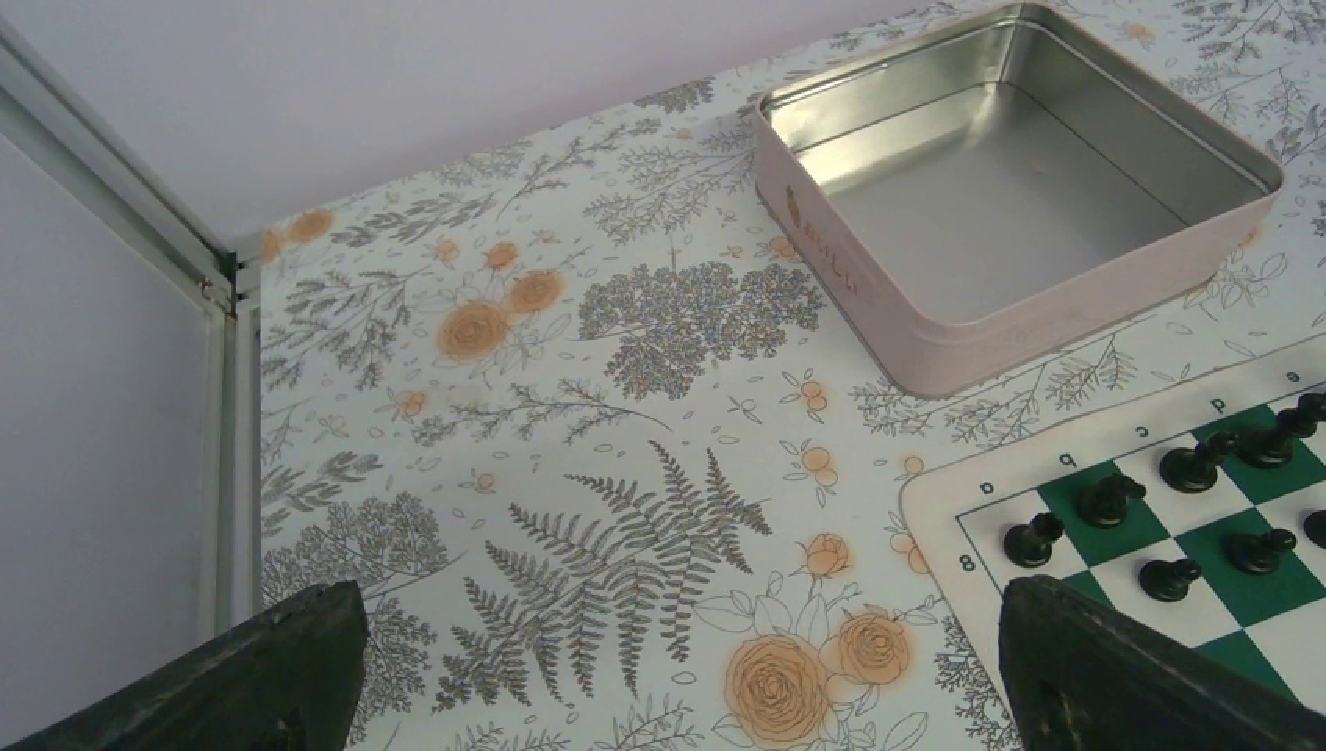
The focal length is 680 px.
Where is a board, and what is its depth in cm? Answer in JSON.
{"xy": [1250, 618], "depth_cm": 25.0}
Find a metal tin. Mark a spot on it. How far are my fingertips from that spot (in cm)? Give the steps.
Where the fingertips would meet: at (678, 618), depth ≈ 9.5 cm
Metal tin: at (1006, 191), depth ≈ 38.1 cm
Forward = object depth − fingertip depth = 38.1 − 9.5 = 28.6 cm
Right of the fingertips ≈ 19.1 cm
Down from the fingertips ≈ -13.7 cm
Straight-line distance = √(forward² + right² + down²) = √(28.6² + 19.1² + (-13.7)²) = 37.0 cm
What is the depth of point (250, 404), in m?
0.384
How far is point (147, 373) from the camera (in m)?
0.388
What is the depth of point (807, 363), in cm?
33.6
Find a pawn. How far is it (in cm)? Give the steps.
Location: (1190, 465)
Opposite edges: (1163, 480), (1229, 454)
Apparent size = √((1229 − 1163)² + (480 − 454)²) = 71 px
Physical size ≈ 2.8 cm
Distance from the camera = focal length × physical size / apparent size = 680 × 2.8 / 71 = 26.8 cm
